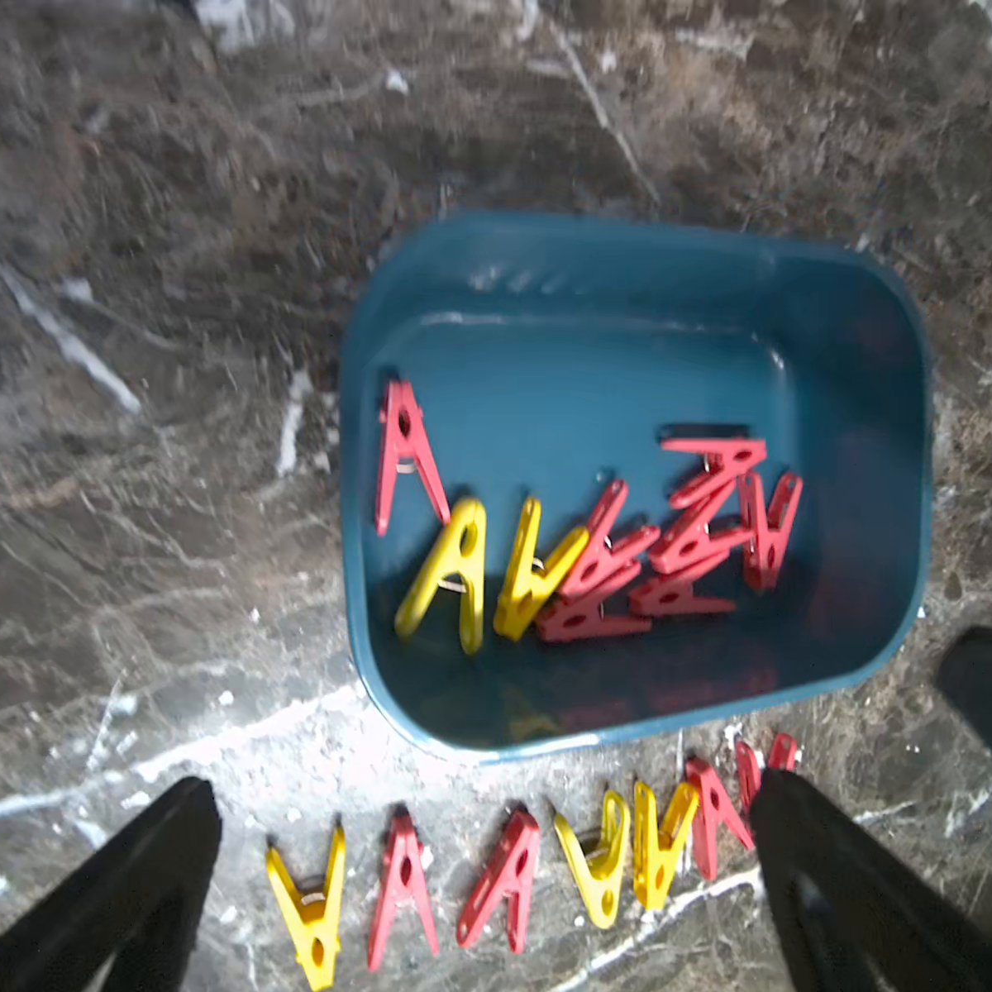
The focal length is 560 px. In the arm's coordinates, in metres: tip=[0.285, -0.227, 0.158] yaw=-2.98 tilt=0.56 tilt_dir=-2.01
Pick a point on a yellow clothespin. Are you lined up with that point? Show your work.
Yellow clothespin: at (307, 918)
Where the gripper would land: (368, 614)
Offset right in the image ≈ -0.023 m
Offset up in the image ≈ -0.113 m
Image right, in the arm's axes = (cos(yaw), sin(yaw)) = (cos(-2.98), sin(-2.98)) = (-0.987, -0.161)
Image up, in the arm's axes = (-sin(yaw), cos(yaw)) = (0.161, -0.987)
Move = offset right × image right + offset up × image up = -0.023 × (-0.987, -0.161) + (-0.113) × (0.161, -0.987) = (0.005, 0.115) m
Goal = tip + move = (0.285, -0.227) + (0.005, 0.115) = (0.290, -0.112) m
Length of the move = √(0.005² + 0.115²) = 0.115 m
Lined up (within 0.02 m)? 0.115 ≥ 0.02, so no
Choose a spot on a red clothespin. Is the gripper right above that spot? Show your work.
Red clothespin: at (407, 445)
Where the gripper would land: (368, 614)
Offset right in the image ≈ 0.015 m
Offset up in the image ≈ 0.061 m
Image right, in the arm's axes = (cos(yaw), sin(yaw)) = (cos(-2.98), sin(-2.98)) = (-0.987, -0.161)
Image up, in the arm's axes = (-sin(yaw), cos(yaw)) = (0.161, -0.987)
Move = offset right × image right + offset up × image up = 0.015 × (-0.987, -0.161) + 0.061 × (0.161, -0.987) = (-0.005, -0.063) m
Goal = tip + move = (0.285, -0.227) + (-0.005, -0.063) = (0.280, -0.290) m
Length of the move = √((-0.005)² + (-0.063)²) = 0.063 m
Lined up (within 0.02 m)? 0.063 ≥ 0.02, so no
